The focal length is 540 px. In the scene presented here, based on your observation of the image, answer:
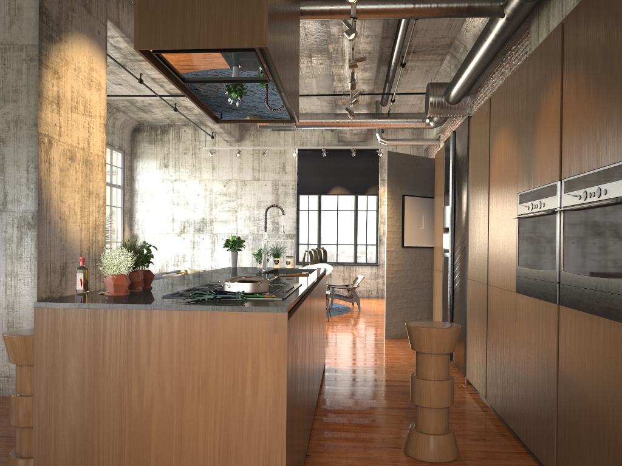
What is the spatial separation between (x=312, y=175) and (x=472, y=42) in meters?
7.69

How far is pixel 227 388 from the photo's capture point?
2.57 m

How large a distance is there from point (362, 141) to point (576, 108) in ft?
42.8

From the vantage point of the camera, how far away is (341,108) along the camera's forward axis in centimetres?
1221

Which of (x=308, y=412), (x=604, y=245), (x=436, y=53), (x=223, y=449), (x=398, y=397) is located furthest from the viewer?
(x=436, y=53)

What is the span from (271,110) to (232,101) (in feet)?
1.13

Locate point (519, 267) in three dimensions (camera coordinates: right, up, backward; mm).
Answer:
(1638, -138, -4239)

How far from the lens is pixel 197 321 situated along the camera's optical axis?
2573 millimetres

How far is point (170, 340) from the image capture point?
8.47 feet

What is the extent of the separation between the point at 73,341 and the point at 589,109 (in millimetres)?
3011

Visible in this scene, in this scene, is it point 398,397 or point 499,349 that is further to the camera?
point 398,397

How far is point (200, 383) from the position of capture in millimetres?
2575

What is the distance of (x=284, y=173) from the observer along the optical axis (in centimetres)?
1639

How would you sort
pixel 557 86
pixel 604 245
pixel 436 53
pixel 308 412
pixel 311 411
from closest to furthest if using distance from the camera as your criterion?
pixel 604 245 → pixel 557 86 → pixel 308 412 → pixel 311 411 → pixel 436 53

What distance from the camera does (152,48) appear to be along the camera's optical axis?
104 inches

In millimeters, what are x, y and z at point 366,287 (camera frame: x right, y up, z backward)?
(1677, -1135, -16249)

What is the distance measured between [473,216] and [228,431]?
409cm

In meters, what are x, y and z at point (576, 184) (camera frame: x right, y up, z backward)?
(1.57, 0.39, -3.18)

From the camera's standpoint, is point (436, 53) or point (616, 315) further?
point (436, 53)

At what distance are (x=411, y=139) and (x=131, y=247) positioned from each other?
11.0 metres

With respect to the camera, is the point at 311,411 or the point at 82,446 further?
the point at 311,411

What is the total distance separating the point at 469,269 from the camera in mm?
5965

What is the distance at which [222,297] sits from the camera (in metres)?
2.81
